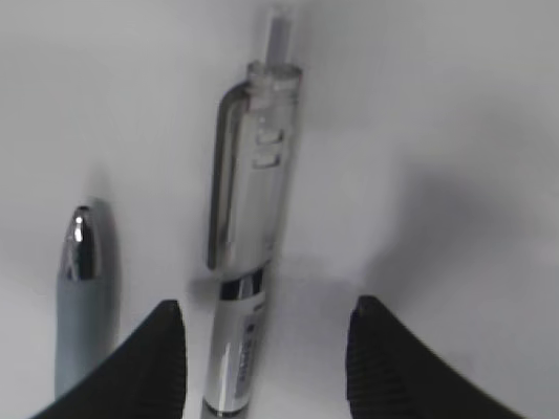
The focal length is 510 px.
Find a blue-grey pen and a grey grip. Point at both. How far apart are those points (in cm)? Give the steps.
Blue-grey pen: at (82, 301), depth ≈ 12.0 cm
Grey grip: at (84, 332), depth ≈ 12.3 cm
Offset in the image plane ≈ 0.8 cm
Depth offset = 12.3 - 12.0 = 0.3 cm
Total distance = √(offset in the image plane² + depth offset²) = √(0.8² + 0.3²) = 0.9 cm
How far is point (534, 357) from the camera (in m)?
0.122
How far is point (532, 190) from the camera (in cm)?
10.7
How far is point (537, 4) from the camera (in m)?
0.095
